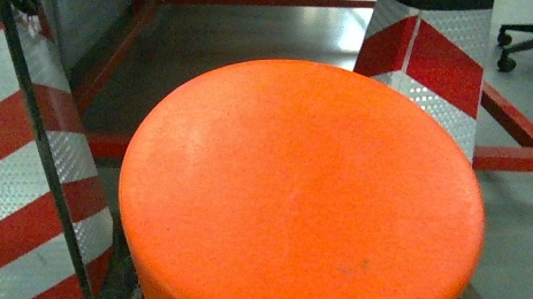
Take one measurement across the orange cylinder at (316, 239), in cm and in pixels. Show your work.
Physical size: about 4.7 cm
Edges: (127, 239), (484, 239)
Size in pixels = 484 - 127 = 357 px
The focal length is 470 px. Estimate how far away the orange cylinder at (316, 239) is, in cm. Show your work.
Distance = focal length * physical size / size in pixels = 470 * 4.7 / 357 = 6.2 cm
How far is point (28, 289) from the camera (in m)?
0.639
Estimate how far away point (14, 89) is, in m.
0.522
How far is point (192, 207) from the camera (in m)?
0.060
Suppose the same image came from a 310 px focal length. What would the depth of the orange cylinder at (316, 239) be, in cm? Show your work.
Distance = focal length * physical size / size in pixels = 310 * 4.7 / 357 = 4.1 cm
